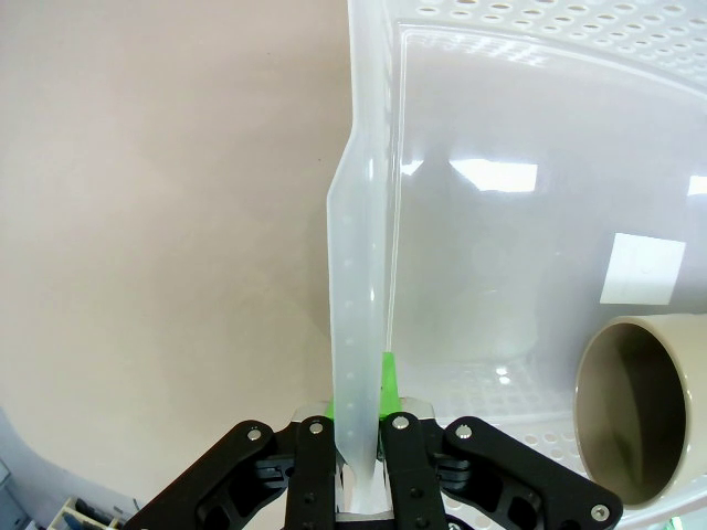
Let me know the depth of the surface at (56, 191). Answer in cm.
Answer: 19.5 cm
Is the surface at (139, 73) or the surface at (20, 342) the nearer one?
Answer: the surface at (139, 73)
In the actual world, the surface at (262, 222) is how far from the surface at (20, 342)? Answer in cm.
Answer: 26.6 cm
Tell me the distance from the viewpoint to the surface at (77, 128). Answer in cm.
Answer: 17.9 cm
Is it the surface at (509, 417) or the surface at (262, 222) that's farther from the camera?
Answer: the surface at (509, 417)
What's the range from the camera to the surface at (38, 198)? Answer in cm.
Answer: 19.9 cm
